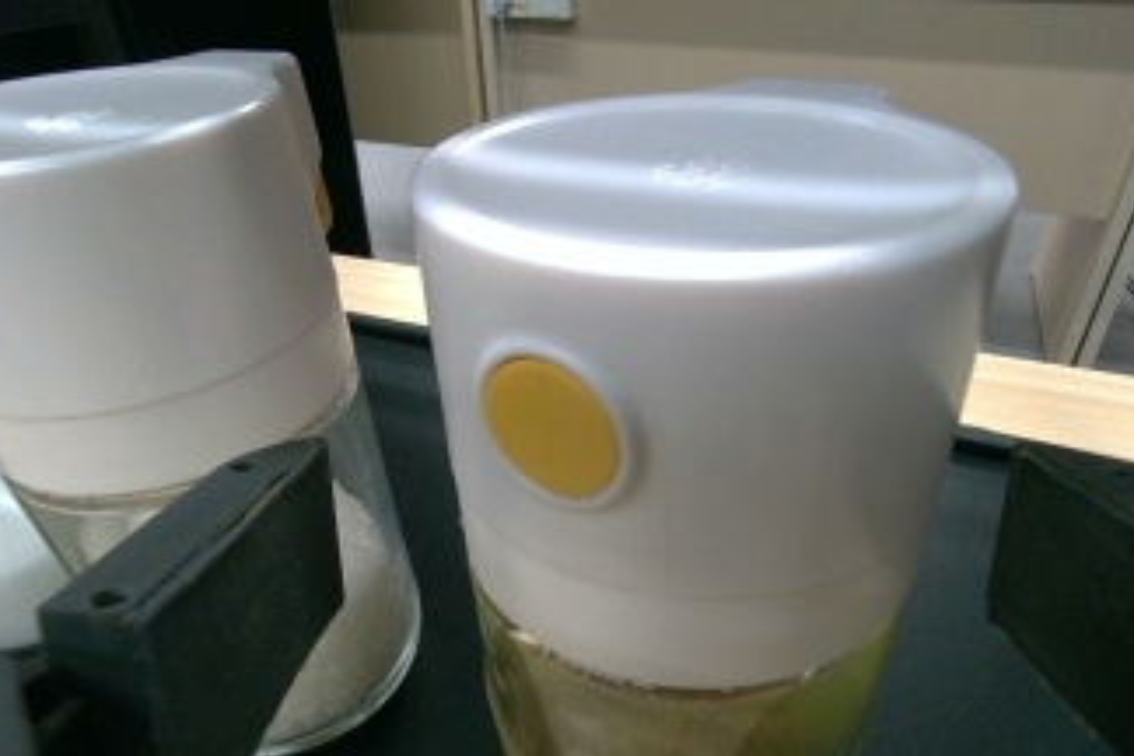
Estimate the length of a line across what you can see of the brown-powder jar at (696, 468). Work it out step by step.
True size ≈ 5.0 cm
Endpoints: (456, 487), (945, 450)
Apparent size = √((945 − 456)² + (487 − 450)²) = 490 px
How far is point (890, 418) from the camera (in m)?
0.066
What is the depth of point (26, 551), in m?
0.175
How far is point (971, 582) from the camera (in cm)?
20.1
